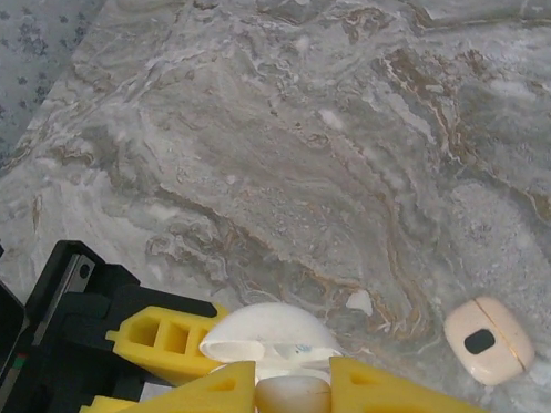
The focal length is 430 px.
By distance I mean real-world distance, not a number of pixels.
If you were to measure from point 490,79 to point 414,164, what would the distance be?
0.102 metres

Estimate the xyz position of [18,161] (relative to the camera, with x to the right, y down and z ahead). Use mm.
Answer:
(-340, -60, 581)

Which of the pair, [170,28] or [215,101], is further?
[170,28]

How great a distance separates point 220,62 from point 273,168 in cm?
17.1

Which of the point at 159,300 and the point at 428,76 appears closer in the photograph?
the point at 159,300

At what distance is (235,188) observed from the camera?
426mm

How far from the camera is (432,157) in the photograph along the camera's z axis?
0.361 metres

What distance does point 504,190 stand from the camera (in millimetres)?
327

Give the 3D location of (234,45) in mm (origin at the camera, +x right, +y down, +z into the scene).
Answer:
(-48, -188, 511)

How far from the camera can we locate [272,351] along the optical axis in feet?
0.348

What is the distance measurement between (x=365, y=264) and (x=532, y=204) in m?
0.133

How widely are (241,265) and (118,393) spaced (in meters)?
0.217

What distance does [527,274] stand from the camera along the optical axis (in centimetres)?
29.8

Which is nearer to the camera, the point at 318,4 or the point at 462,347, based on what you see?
the point at 462,347

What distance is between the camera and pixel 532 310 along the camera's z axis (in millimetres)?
288

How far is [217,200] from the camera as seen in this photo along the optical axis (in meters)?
0.428

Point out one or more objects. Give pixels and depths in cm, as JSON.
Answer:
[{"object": "tiny white fleck", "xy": [359, 300], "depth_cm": 33.6}, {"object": "marble table", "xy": [398, 119], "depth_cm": 38.9}]

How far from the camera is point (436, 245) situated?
1.085ft
